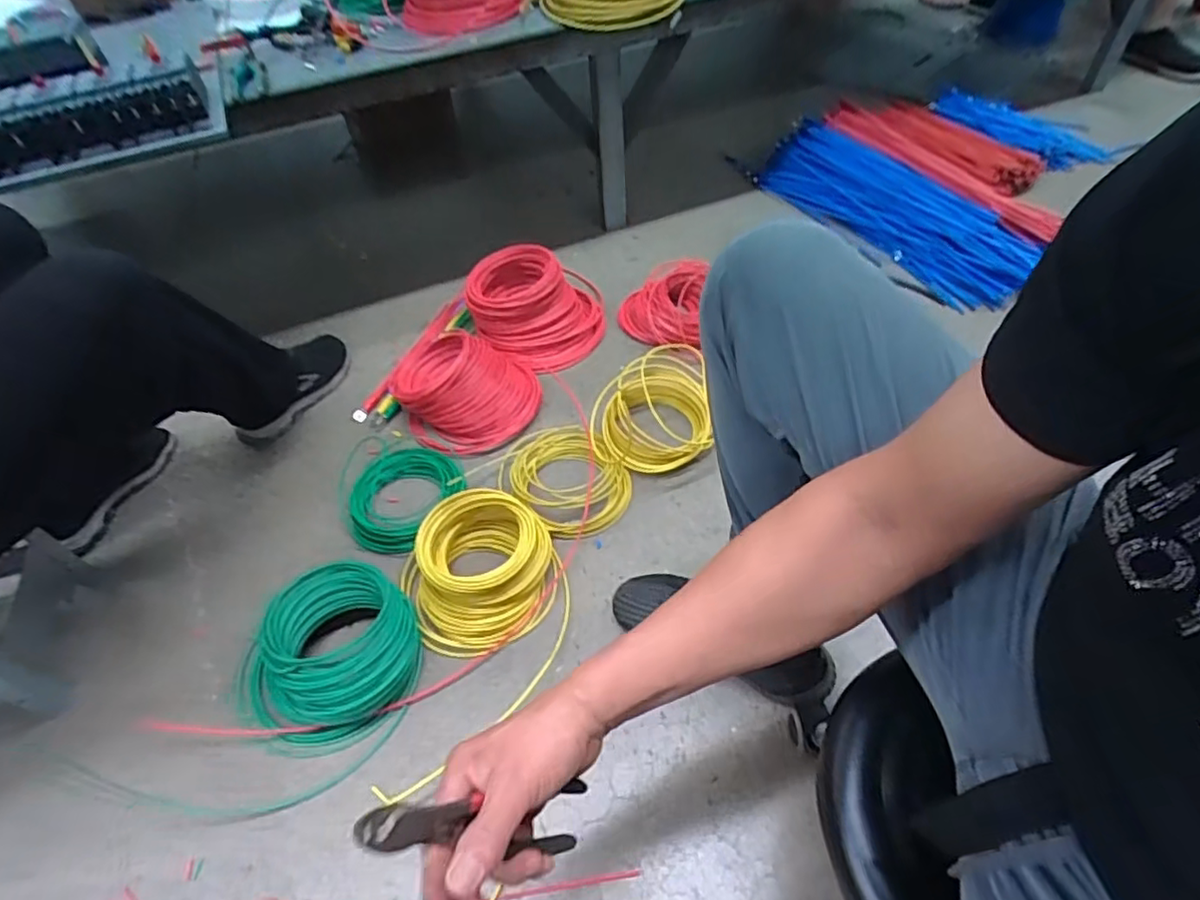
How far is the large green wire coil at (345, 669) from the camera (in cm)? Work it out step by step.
Opposite edges: (330, 562), (330, 746)
Real span ≈ 23.4 cm
Span in the image = 746 - 562 = 184 px
Focal length ≈ 640 px
Distance from the camera = focal length × real span / span in the image = 640 × 23.4 / 184 = 81.4 cm
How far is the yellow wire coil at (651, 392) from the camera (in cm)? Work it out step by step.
Opposite edges: (651, 348), (650, 475)
Real span ≈ 20.5 cm
Span in the image = √((651 - 650)² + (475 - 348)²) = 127 px
Distance from the camera = focal length × real span / span in the image = 640 × 20.5 / 127 = 103.3 cm
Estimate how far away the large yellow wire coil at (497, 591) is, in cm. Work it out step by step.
Opposite edges: (473, 488), (473, 657)
Real span ≈ 23.3 cm
Span in the image = 657 - 488 = 169 px
Distance from the camera = focal length × real span / span in the image = 640 × 23.3 / 169 = 88.2 cm
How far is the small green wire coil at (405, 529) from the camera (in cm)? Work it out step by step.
Opposite edges: (443, 453), (361, 547)
Real span ≈ 19.6 cm
Span in the image = √((443 - 361)² + (547 - 453)²) = 125 px
Distance from the camera = focal length × real span / span in the image = 640 × 19.6 / 125 = 100.4 cm
